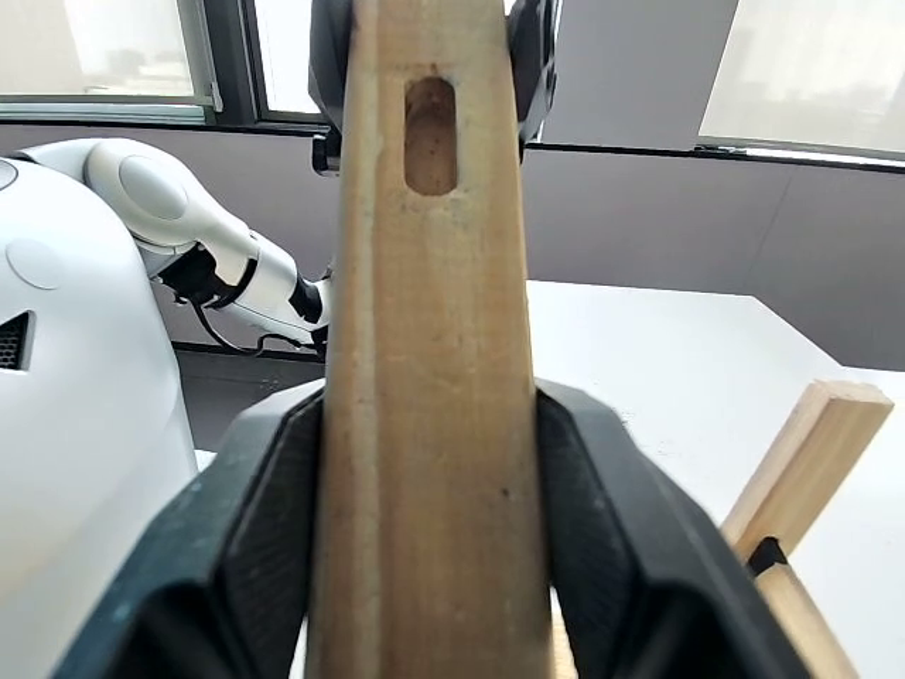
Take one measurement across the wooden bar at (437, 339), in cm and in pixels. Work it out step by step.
Actual size ≈ 4.0 cm
Opposite edges: (331, 339), (528, 339)
Apparent size = 528 − 331 = 197 px
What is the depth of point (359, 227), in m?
0.092
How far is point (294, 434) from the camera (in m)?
0.073
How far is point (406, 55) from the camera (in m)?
0.103
